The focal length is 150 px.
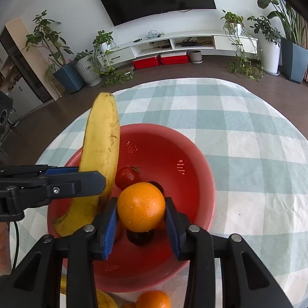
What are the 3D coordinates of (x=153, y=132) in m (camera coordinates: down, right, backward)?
(-0.026, 0.000, -0.179)

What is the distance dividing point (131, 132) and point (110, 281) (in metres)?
0.175

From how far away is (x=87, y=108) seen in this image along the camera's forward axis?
1527 millimetres

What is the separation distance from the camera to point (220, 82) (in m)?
0.312

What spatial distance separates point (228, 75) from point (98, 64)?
65.31 inches

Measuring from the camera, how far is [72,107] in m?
1.716

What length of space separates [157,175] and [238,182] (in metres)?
0.109

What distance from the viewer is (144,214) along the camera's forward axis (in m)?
0.092

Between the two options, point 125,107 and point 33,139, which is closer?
point 125,107

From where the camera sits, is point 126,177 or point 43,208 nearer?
point 126,177

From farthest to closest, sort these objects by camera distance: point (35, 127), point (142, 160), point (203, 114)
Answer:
point (35, 127), point (203, 114), point (142, 160)

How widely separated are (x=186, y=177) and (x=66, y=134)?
1.082 ft

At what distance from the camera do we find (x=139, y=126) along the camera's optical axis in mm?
190

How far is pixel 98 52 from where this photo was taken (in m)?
1.539

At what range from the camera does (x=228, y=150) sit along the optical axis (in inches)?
7.68

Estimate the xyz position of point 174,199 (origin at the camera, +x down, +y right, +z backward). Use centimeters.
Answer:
(5.4, 2.5, -16.7)

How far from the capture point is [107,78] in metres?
1.759
